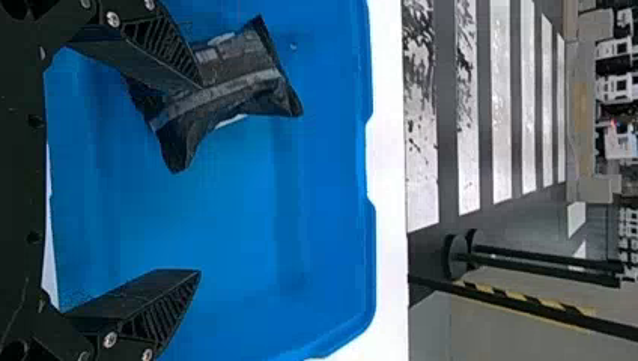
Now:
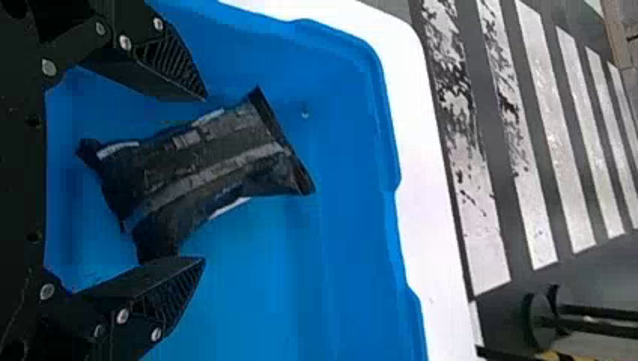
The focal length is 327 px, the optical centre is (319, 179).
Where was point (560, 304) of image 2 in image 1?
[474, 244]
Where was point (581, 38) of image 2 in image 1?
[540, 4]
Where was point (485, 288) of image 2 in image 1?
[417, 226]
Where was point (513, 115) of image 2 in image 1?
[467, 72]
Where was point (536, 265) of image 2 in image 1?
[461, 211]
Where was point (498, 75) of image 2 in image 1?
[461, 31]
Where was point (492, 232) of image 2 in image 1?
[430, 179]
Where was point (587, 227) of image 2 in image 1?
[508, 183]
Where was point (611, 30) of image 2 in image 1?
[567, 1]
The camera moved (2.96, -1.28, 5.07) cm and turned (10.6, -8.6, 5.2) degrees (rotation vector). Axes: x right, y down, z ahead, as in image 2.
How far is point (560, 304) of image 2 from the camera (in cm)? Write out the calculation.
In image 1: (474, 244)
Lens distortion: small
Corrected for the turn = (474, 244) rotated by (-10.6, 8.6, -5.2) degrees = (560, 300)
Parallax in y = 300 - 304 = -4 px, too small to triangulate
Estimated depth ≈ 215.4 cm
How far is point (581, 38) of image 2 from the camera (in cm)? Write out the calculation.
In image 1: (540, 4)
Lens distortion: small
Corrected for the turn = (540, 4) rotated by (-10.6, 8.6, -5.2) degrees = (580, 39)
Parallax in x = 580 - 581 = -1 px, too small to triangulate
Estimated depth ≈ 389.6 cm
